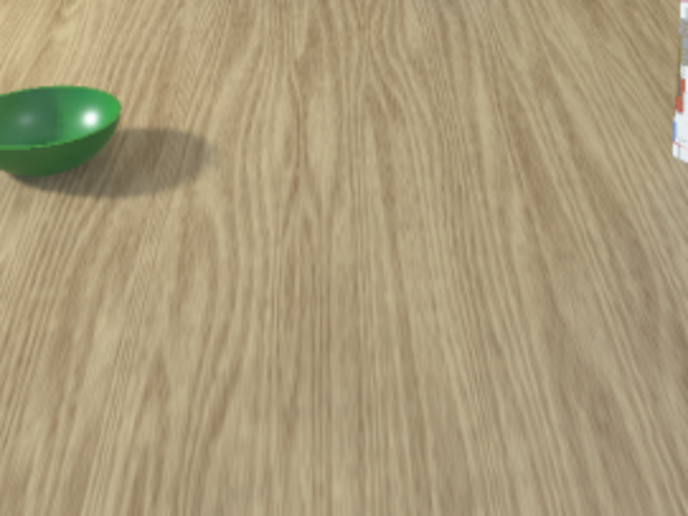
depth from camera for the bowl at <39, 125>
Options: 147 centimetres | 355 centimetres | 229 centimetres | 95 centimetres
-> 95 centimetres
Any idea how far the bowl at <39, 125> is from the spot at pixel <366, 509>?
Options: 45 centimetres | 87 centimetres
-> 45 centimetres
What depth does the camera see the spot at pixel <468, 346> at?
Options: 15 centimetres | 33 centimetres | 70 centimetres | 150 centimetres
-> 70 centimetres
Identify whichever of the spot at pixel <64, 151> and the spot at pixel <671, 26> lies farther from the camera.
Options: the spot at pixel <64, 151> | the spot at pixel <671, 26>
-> the spot at pixel <671, 26>
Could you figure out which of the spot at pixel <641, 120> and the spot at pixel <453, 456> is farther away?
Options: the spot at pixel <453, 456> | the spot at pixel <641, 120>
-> the spot at pixel <641, 120>
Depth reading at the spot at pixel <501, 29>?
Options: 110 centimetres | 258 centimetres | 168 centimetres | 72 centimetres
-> 110 centimetres
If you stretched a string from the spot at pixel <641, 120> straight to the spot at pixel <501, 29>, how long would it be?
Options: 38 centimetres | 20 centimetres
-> 20 centimetres
